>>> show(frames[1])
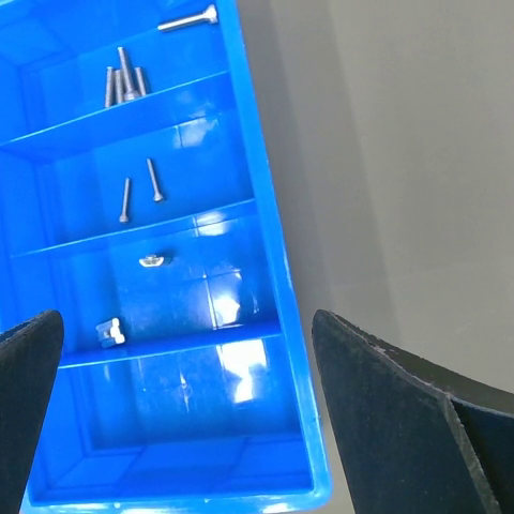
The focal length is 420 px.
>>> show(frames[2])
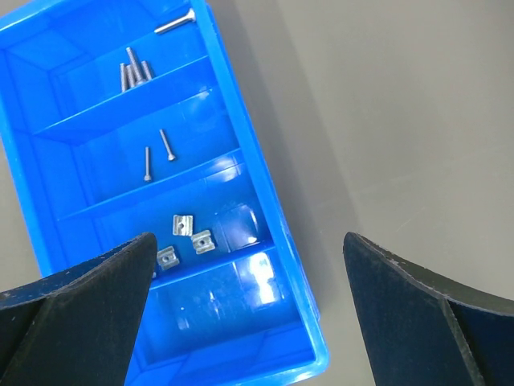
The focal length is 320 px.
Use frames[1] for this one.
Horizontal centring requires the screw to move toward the right.
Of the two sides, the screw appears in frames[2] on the left.
